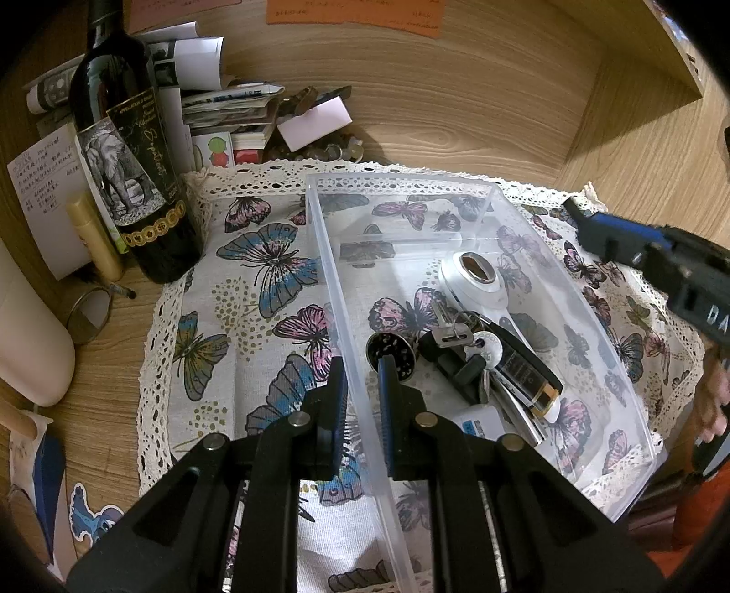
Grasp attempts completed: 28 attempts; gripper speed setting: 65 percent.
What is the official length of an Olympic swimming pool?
50 metres
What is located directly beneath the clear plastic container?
A butterfly-patterned cloth.
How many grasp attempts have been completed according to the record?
28 attempts
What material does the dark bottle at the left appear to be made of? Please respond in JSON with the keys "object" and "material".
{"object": "dark bottle", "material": "glass"}
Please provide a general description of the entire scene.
A clear plastic container holding keys and other small items rests on a butterfly-patterned cloth with a lace border, atop a wooden surface. A dark bottle, papers and assorted objects stand around it against a wood-grain backdrop. Black gripper parts are visible in the foreground, and another black device and part of a hand appear at the right.
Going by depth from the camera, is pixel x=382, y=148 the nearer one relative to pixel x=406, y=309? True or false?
False.
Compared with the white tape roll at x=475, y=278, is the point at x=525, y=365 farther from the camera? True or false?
False.
